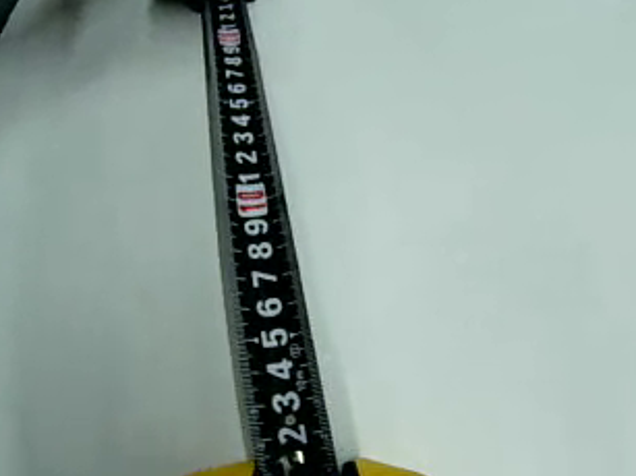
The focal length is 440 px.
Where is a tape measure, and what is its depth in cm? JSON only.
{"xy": [280, 390], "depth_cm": 11.5}
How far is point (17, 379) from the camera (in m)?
0.140
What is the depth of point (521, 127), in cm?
16.6
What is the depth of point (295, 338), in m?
0.123
